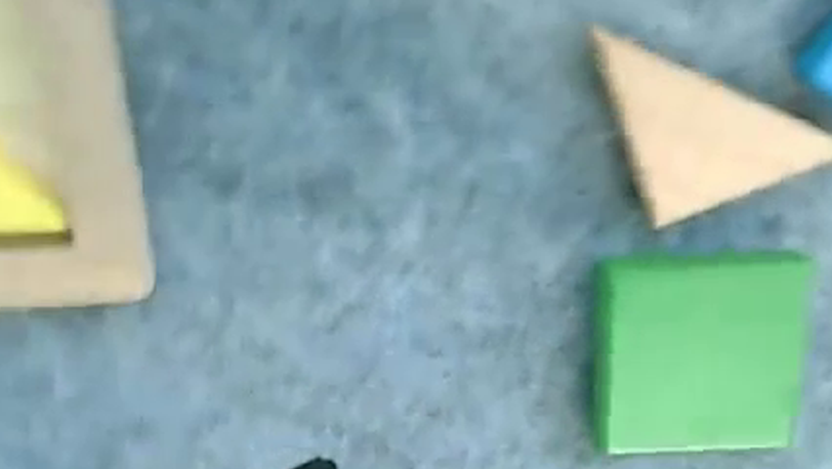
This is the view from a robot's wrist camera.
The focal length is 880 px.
Distance from the green square at 702,348 to the tan triangle at 702,145? 3.5 centimeters
I'd like to know the width of the green square at 702,348. 3.6 centimeters
